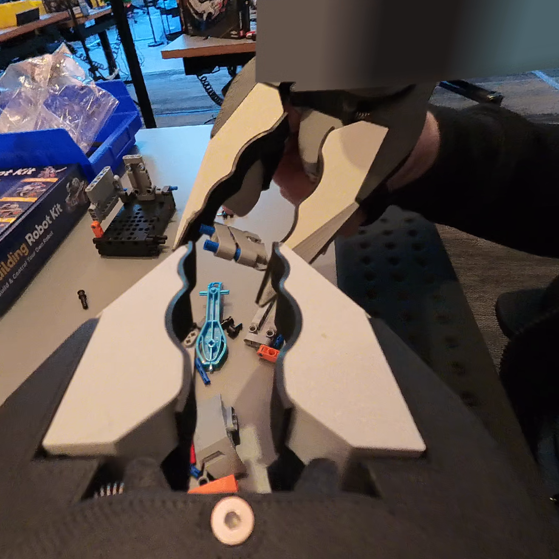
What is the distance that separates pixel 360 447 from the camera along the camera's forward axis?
6.4 cm

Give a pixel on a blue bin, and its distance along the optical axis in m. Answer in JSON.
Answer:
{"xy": [17, 140], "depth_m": 0.412}

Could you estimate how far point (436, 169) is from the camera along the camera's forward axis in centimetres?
27.2

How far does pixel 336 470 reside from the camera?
0.060 meters

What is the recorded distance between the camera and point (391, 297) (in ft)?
0.982

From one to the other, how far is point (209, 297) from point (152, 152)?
39.6 centimetres

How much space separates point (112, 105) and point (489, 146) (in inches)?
20.34

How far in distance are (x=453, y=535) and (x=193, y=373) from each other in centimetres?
23.7

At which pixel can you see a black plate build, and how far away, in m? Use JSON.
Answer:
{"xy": [136, 215], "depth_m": 0.394}

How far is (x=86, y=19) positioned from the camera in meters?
2.498

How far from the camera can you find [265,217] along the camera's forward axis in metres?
0.424

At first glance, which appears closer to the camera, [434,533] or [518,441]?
[434,533]

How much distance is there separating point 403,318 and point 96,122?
539mm

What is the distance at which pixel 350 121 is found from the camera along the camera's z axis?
177 millimetres

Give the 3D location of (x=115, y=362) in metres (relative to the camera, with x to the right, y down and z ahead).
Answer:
(-0.039, 0.019, 0.075)

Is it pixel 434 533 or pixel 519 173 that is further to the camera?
pixel 519 173

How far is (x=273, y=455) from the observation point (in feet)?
0.740

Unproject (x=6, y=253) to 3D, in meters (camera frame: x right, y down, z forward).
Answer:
(-0.282, -0.026, 0.315)

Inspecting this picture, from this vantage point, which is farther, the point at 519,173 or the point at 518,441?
the point at 519,173
